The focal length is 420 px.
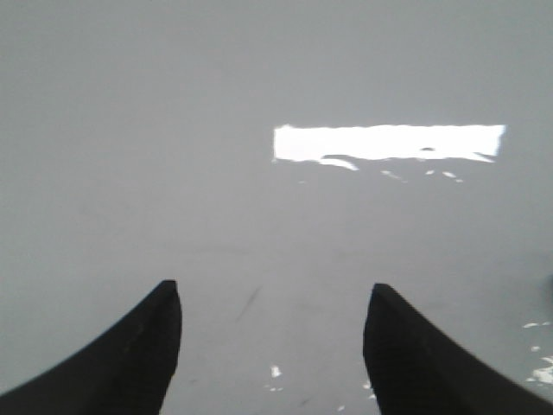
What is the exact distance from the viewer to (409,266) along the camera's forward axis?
210 mm

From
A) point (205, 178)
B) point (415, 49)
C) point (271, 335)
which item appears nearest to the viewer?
point (271, 335)

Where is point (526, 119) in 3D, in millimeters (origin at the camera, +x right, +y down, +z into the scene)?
(142, -40, 245)

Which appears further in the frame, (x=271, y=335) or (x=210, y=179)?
(x=210, y=179)

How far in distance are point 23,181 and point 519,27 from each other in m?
0.294

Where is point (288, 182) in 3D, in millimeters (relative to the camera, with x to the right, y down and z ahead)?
(6, -4, 218)

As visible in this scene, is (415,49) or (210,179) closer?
(210,179)

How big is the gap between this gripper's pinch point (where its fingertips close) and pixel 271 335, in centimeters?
8.4

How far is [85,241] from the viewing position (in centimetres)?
19.9

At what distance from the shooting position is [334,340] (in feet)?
0.642

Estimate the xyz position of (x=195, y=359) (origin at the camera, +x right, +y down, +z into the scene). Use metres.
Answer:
(-0.036, 0.074, 0.188)

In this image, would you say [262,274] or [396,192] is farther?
[396,192]

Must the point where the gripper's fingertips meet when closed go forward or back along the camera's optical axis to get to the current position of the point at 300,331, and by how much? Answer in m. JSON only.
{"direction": "forward", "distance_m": 0.079}

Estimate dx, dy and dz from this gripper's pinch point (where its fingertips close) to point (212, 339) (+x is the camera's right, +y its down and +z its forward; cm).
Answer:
(-2.8, 3.4, 7.5)

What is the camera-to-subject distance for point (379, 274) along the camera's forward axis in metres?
0.208

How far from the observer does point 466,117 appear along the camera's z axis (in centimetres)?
24.1

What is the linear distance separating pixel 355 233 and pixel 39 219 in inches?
5.93

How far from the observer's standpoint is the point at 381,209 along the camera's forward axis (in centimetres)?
21.9

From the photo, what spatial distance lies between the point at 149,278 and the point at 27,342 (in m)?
0.055

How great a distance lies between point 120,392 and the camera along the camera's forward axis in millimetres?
70

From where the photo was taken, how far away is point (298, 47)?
24.4cm

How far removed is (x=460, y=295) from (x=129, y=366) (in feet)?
0.581

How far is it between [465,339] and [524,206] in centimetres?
7.9

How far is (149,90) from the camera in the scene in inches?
8.91

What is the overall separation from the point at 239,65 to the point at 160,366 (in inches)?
7.07

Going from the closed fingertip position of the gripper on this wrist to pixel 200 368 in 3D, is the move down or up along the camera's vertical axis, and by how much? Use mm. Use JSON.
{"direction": "down", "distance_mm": 45}

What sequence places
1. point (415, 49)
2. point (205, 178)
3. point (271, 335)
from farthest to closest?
point (415, 49)
point (205, 178)
point (271, 335)
